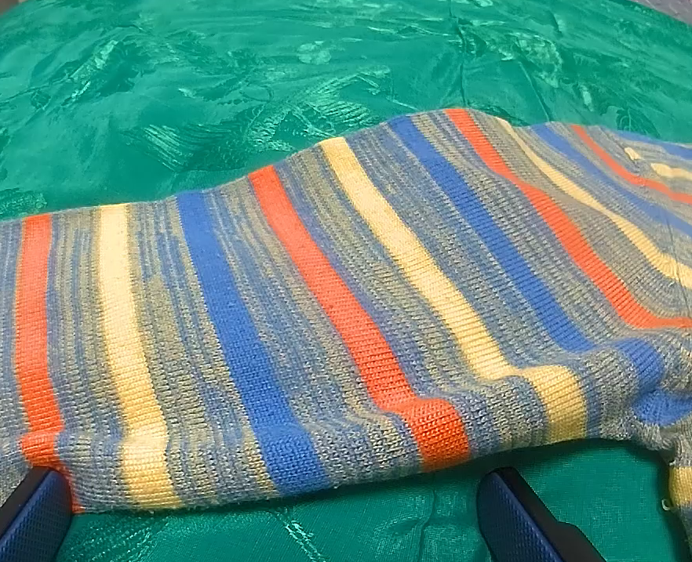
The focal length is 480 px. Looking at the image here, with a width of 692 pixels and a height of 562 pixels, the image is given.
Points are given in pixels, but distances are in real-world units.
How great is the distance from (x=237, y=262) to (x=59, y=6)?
532 mm

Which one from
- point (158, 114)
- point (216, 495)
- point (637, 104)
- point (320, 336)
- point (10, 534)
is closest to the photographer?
point (10, 534)

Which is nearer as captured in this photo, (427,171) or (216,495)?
(216,495)

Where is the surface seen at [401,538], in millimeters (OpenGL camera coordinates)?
(12, -49, -84)

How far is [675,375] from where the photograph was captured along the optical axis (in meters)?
0.099

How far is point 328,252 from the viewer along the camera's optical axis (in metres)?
0.129

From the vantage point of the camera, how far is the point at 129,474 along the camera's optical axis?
0.082 m

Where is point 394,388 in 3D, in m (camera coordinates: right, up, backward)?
(0.010, -0.022, -0.101)

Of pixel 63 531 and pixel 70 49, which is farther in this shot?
pixel 70 49

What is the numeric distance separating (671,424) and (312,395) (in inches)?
3.42

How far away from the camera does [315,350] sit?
0.106 m

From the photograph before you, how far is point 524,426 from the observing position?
3.54 inches

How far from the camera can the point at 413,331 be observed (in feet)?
0.363

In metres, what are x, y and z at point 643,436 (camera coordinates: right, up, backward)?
(0.071, -0.033, -0.094)

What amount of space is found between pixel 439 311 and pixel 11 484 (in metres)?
0.106

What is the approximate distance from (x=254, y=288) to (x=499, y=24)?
329mm

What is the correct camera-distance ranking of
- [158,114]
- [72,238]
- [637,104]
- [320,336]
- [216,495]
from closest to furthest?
1. [216,495]
2. [320,336]
3. [72,238]
4. [158,114]
5. [637,104]

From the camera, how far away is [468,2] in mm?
392

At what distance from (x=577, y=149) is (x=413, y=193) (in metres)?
0.090

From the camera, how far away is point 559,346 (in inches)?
4.23

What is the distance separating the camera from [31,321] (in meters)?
0.107

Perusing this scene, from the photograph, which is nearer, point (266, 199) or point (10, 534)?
point (10, 534)

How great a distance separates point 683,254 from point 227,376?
0.490 feet
